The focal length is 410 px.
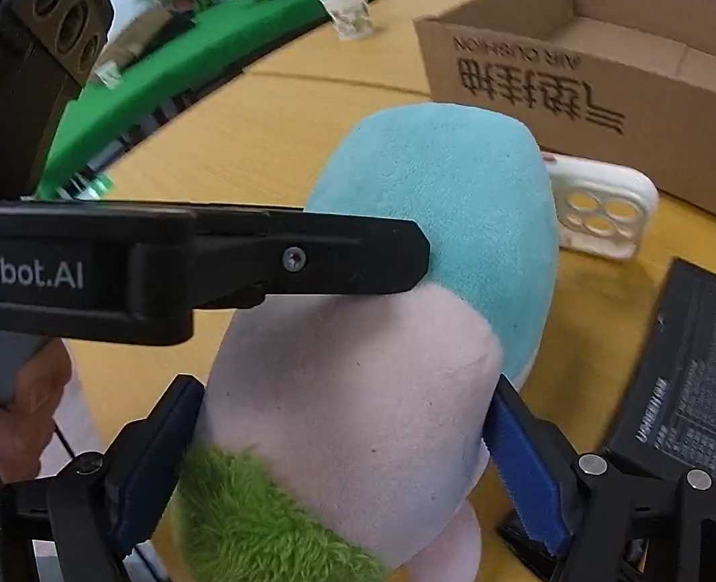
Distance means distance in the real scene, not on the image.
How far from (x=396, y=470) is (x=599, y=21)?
581 mm

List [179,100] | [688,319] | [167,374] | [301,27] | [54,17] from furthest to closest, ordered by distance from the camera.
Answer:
1. [301,27]
2. [179,100]
3. [167,374]
4. [688,319]
5. [54,17]

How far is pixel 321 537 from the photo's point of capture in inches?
3.17

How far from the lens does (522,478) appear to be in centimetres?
8.1

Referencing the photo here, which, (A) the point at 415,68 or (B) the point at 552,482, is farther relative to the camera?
(A) the point at 415,68

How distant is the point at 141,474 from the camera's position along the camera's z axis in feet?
0.230

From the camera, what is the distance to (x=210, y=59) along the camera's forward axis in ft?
2.911

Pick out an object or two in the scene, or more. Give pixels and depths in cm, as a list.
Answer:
- cardboard box [641,82]: 18.5 cm

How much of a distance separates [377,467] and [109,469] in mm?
58

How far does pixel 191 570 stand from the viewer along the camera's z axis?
8.0cm

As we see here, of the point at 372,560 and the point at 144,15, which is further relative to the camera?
the point at 144,15

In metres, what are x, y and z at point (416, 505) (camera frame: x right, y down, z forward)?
(0.015, 0.052, 0.091)

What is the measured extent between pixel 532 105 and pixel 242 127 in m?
0.306

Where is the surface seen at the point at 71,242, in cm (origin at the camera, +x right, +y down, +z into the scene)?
(-4.0, -0.6, 4.8)

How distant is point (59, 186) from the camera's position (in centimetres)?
78.1

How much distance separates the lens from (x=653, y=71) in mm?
173

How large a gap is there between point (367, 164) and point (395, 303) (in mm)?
52

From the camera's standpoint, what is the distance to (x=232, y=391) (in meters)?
0.098
